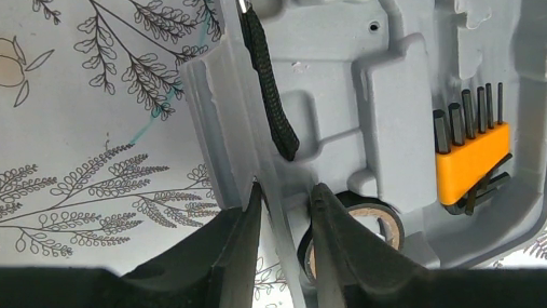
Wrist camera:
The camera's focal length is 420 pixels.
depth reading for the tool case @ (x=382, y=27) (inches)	5
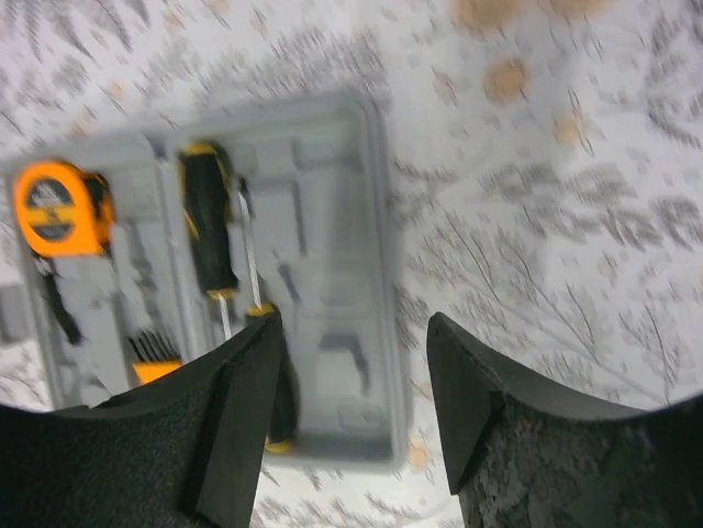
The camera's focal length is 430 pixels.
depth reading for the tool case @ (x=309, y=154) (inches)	9
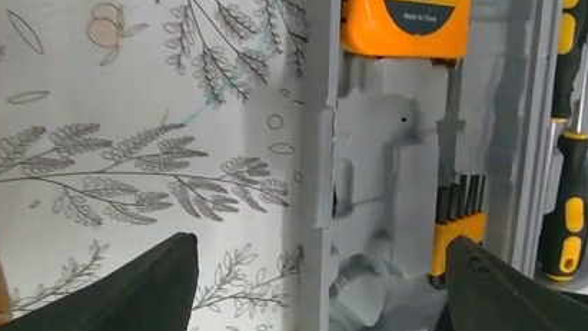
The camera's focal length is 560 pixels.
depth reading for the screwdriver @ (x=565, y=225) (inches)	12
